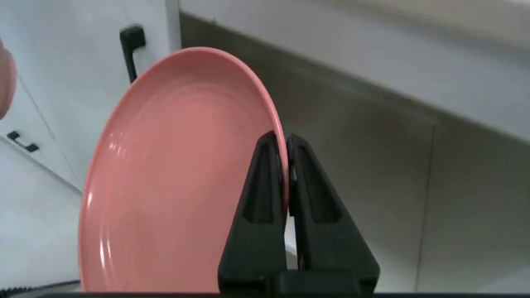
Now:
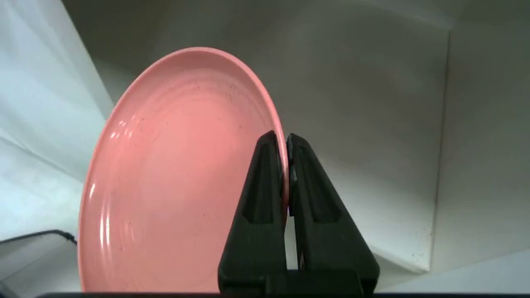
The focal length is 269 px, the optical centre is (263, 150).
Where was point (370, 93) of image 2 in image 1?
[370, 176]
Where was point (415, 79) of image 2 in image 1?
[405, 166]
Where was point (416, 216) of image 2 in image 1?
[403, 279]
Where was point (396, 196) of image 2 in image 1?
[387, 262]
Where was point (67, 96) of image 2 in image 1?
hidden
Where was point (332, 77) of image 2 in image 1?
[341, 160]
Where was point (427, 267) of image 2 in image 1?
out of view
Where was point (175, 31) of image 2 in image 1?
hidden
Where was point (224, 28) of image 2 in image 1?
hidden
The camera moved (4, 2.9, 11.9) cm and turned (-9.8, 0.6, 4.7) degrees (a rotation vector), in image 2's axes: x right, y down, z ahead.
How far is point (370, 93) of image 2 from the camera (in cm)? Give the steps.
In image 1: (370, 176)
Lens distortion: small
Without the rotation = (370, 176) rotated by (9.8, -0.6, -4.7) degrees = (367, 121)
Disparity in y = 121 − 93 = 28 px
Pixels from centre = 121 − 150 = -29 px
Depth = (focal length × move down − pixels from centre × move ahead) / disparity = (269 × 2.9 − (-29) × 11.9) / 28 = (780.1 − (-345.1)) / 28 = 1125.2 / 28 = 40.2 cm
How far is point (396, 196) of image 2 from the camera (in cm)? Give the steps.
In image 1: (387, 262)
Lens distortion: small
Without the rotation = (387, 262) rotated by (9.8, -0.6, -4.7) degrees = (384, 201)
Disparity in x = 384 − 396 = -12 px
Pixels from centre = 384 − 263 = 121 px
Depth = (focal length × move right − pixels from centre × move ahead) / disparity = (269 × 4 − 121 × 11.9) / (-12) = (1076 − 1439.9) / (-12) = -363.9 / (-12) = 30.3 cm
